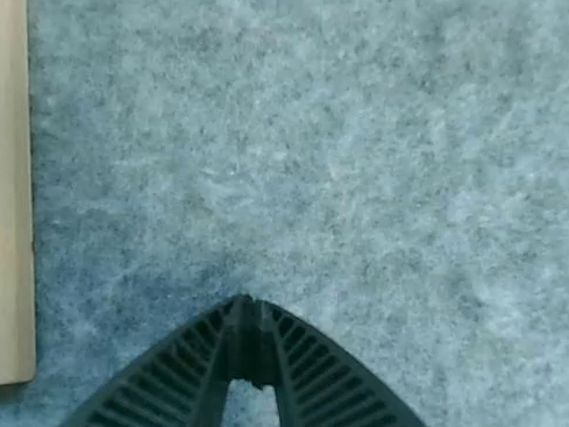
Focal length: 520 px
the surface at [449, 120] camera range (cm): 14.5
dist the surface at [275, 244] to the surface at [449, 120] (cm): 5.9
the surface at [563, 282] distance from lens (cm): 13.4
